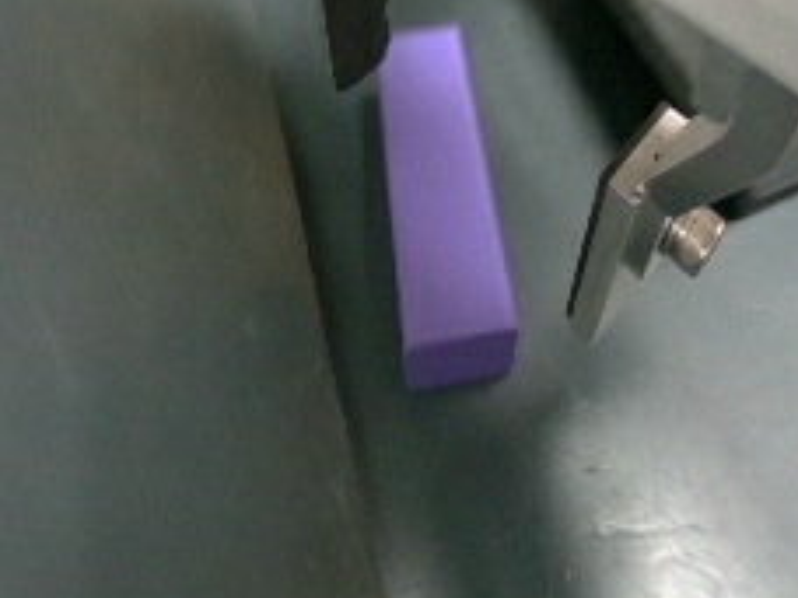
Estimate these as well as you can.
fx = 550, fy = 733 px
Tell me the width of the purple bar in the real world. Report lengths in mm. Tell me briefly.
Answer:
In reality, the purple bar is 30 millimetres wide.
Find the distance between the purple bar and the camera. Report lengths in mm. Answer in a sentence.
Answer:
The image puts the purple bar at a depth of 155 millimetres.
